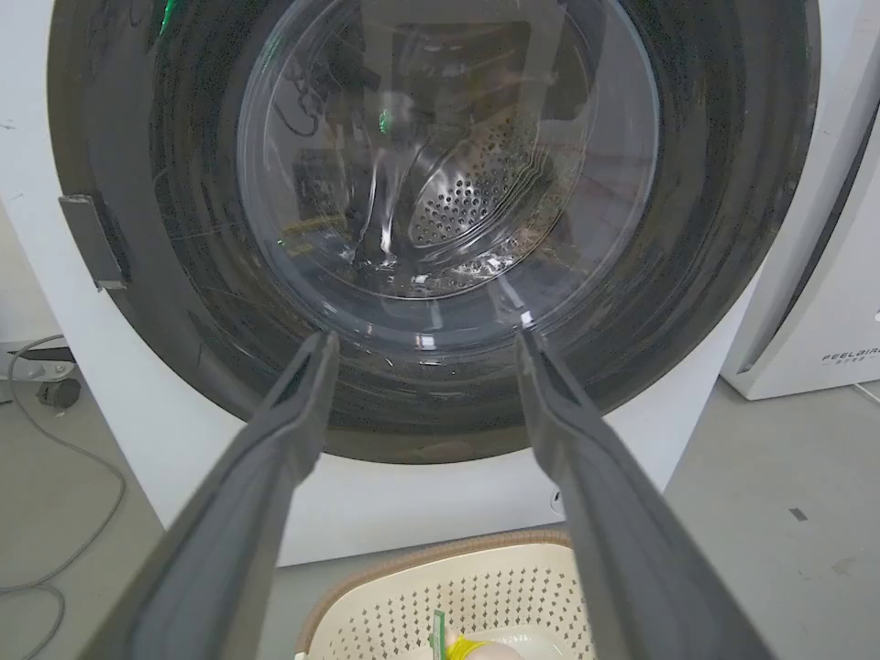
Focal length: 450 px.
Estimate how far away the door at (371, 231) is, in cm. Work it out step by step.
Actual size ≈ 45.7 cm
Edge pixels: (104, 231), (776, 231)
Apparent size = 776 − 104 = 672 px
Distance = focal length × actual size / apparent size = 450 × 45.7 / 672 = 30.6 cm
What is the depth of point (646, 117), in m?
0.325
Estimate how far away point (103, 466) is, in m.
0.707
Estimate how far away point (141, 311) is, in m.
0.298
